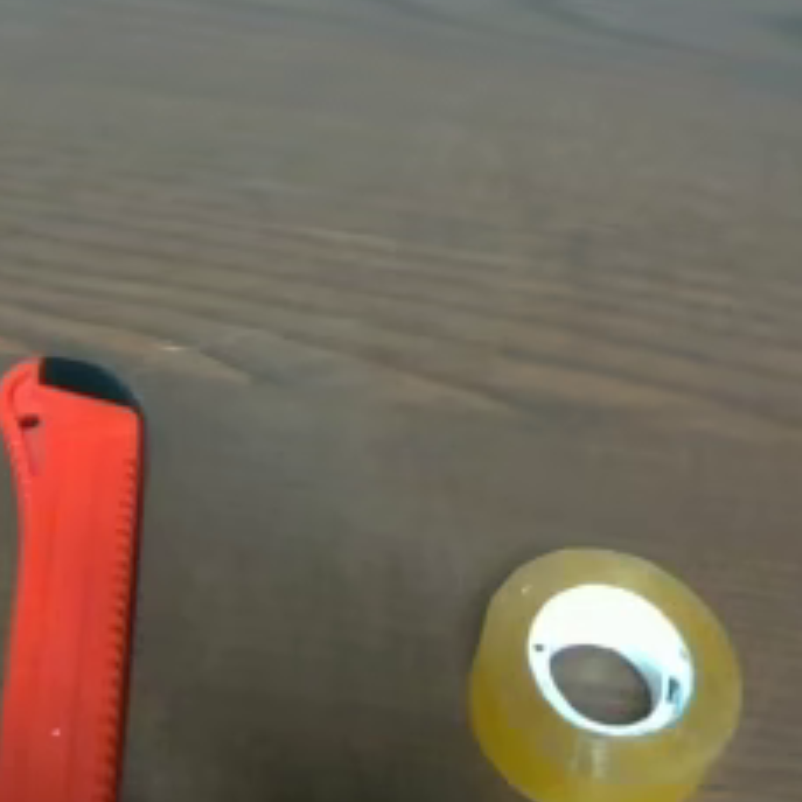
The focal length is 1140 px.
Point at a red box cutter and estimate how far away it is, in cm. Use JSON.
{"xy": [68, 418], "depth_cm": 28.1}
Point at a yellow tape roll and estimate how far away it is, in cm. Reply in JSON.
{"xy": [583, 597], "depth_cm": 25.2}
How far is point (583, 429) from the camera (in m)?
0.311
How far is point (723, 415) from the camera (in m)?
0.317
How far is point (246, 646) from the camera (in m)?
0.256
